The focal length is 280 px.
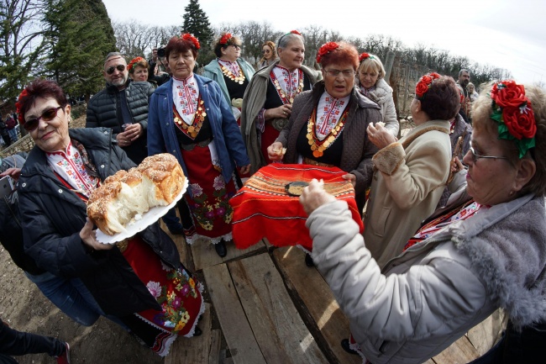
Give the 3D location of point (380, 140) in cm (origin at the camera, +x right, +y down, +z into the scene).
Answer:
(75, -29, 193)

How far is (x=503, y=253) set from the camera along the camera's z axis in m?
0.97

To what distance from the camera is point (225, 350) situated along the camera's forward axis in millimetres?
2430

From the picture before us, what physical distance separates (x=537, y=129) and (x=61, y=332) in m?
4.14

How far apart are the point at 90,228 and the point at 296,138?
5.69 ft

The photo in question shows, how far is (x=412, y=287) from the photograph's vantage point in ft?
3.33

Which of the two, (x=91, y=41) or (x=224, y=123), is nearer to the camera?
(x=224, y=123)

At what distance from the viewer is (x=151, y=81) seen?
15.9 ft

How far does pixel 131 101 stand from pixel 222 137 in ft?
4.47

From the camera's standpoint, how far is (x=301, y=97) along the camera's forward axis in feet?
8.86

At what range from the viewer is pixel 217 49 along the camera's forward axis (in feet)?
14.4

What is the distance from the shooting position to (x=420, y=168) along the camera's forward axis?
1.89 meters

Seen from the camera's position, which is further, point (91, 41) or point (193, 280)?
point (91, 41)

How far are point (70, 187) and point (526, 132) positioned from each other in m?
2.47

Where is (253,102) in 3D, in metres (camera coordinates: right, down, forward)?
(-0.25, -1.00, 3.48)

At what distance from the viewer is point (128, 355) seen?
8.61 ft

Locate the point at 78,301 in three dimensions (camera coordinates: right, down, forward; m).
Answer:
(-1.55, 0.95, 2.20)

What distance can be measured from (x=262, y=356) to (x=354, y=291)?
64.4 inches

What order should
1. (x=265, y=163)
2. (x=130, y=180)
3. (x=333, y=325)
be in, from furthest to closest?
(x=265, y=163) → (x=333, y=325) → (x=130, y=180)

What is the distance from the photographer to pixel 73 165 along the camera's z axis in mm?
1952

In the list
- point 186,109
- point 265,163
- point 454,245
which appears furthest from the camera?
point 265,163

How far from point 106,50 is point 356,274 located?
28661mm

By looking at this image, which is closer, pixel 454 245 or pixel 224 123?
pixel 454 245
